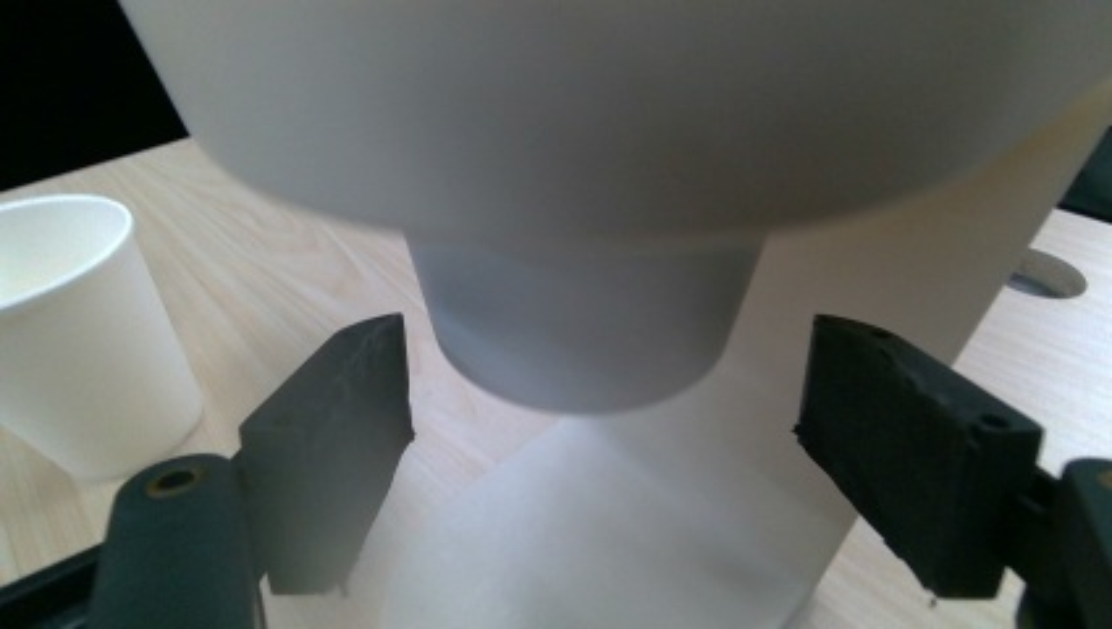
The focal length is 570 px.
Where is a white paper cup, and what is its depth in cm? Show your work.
Pixel: (98, 386)
Opposite edges: (100, 197), (100, 478)
Size in pixels = 478 - 197 = 281 px
Physical size: about 10.7 cm
Depth = focal length * physical size / size in pixels = 570 * 10.7 / 281 = 21.7 cm
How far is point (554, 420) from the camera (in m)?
0.241
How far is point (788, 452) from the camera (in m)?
0.148
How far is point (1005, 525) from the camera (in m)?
0.065
